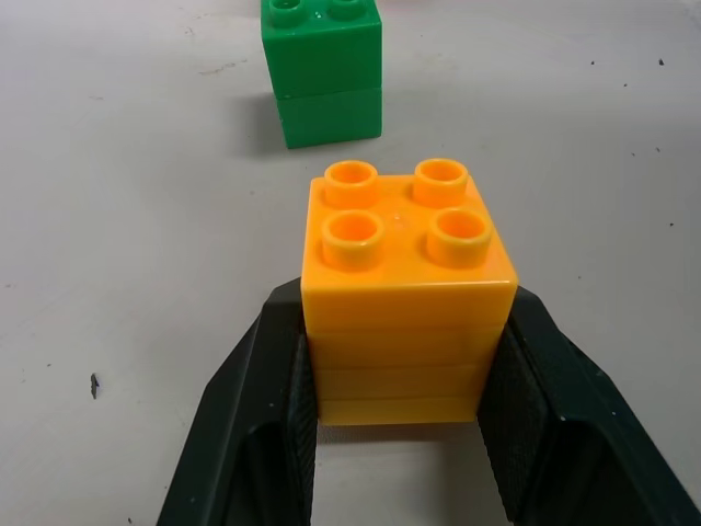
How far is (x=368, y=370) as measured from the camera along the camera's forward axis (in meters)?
0.08

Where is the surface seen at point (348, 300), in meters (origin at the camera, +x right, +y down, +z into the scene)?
(0.000, 0.005, 0.066)

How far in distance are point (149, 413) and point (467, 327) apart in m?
0.07

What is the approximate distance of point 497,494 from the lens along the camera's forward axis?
74 millimetres

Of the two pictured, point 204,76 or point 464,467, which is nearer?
point 464,467

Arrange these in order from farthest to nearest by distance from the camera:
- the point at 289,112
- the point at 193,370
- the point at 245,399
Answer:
the point at 289,112 → the point at 193,370 → the point at 245,399

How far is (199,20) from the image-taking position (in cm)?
19.6

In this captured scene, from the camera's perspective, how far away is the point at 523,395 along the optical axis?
2.50 inches

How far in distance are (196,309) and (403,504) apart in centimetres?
6.3

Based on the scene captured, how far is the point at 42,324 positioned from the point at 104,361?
0.87 inches

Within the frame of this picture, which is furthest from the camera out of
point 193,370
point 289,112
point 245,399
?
point 289,112

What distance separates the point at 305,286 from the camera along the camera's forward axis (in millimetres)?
65

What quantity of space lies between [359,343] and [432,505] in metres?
0.03

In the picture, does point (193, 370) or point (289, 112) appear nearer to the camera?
point (193, 370)

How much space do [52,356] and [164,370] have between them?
0.03m

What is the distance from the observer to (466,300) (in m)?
0.07

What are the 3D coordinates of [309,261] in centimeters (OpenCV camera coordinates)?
(-0.7, -0.1, 7.0)

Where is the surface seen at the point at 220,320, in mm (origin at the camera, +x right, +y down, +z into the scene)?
(-31, 13, 101)

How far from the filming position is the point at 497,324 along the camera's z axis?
6.9 centimetres

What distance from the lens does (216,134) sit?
0.15 m

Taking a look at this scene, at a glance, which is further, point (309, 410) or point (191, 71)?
point (191, 71)

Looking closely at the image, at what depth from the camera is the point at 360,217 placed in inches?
2.88

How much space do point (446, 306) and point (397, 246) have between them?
0.01 meters
